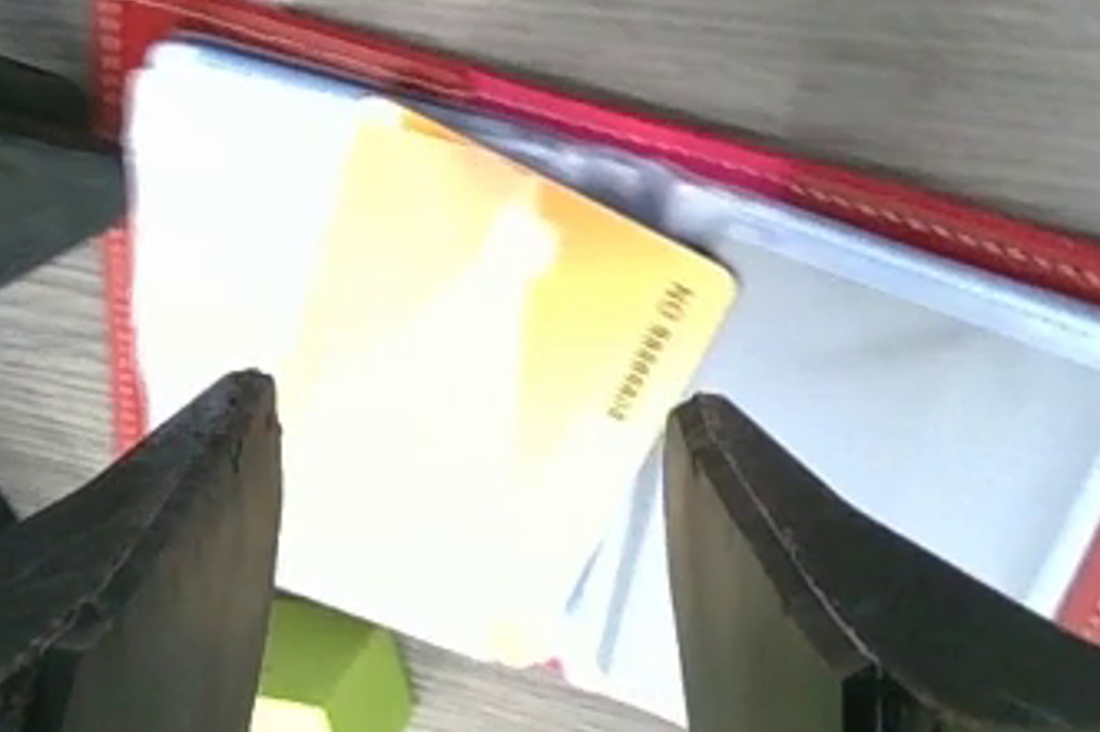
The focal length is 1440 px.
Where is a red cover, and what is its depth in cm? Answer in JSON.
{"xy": [154, 4], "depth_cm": 20.5}
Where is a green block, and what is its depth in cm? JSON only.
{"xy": [329, 723], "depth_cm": 23.6}
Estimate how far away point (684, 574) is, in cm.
13.5
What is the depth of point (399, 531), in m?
0.226
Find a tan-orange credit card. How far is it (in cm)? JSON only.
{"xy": [505, 332], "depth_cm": 20.0}
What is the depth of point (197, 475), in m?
0.114
